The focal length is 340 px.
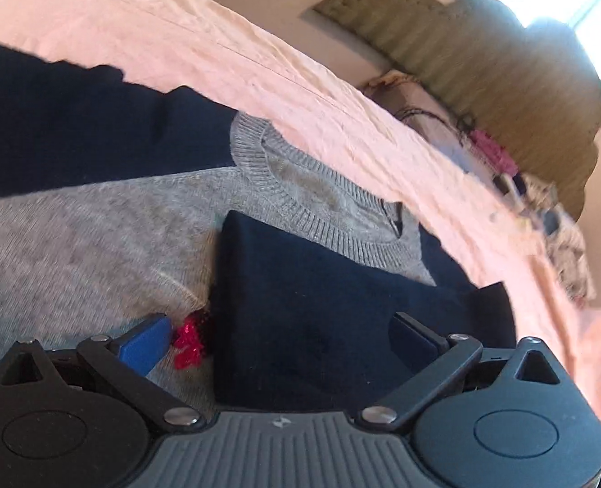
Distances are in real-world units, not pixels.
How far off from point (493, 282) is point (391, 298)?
0.877ft

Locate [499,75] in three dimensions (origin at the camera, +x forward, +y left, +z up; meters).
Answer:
(1.089, -0.834, 0.686)

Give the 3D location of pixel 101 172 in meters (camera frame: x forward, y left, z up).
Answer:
(0.153, 0.104, 0.038)

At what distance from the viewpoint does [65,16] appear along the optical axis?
0.21 m

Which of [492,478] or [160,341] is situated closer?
[492,478]

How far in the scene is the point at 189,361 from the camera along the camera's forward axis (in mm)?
132

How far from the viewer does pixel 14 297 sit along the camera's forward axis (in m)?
0.10

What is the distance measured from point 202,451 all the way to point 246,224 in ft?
0.47

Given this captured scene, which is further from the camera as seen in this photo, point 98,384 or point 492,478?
point 98,384

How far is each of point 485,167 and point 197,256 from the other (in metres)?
1.12

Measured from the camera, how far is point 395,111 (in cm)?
96.0

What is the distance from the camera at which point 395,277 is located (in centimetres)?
23.8

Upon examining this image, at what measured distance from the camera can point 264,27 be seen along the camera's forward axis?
1.05 m

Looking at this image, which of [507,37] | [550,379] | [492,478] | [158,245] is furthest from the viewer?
[507,37]

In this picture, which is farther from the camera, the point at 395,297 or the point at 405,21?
the point at 405,21

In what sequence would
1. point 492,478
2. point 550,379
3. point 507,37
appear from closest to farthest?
point 492,478 → point 550,379 → point 507,37

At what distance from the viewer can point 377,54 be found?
1.12 meters

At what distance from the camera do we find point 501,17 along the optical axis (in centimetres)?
90.6

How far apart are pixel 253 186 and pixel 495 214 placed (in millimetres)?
559

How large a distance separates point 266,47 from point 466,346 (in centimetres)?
44.0

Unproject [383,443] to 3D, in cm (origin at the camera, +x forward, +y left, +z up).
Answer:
(5.3, -1.6, -3.6)

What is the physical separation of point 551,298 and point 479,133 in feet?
3.18

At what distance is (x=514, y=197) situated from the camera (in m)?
1.00
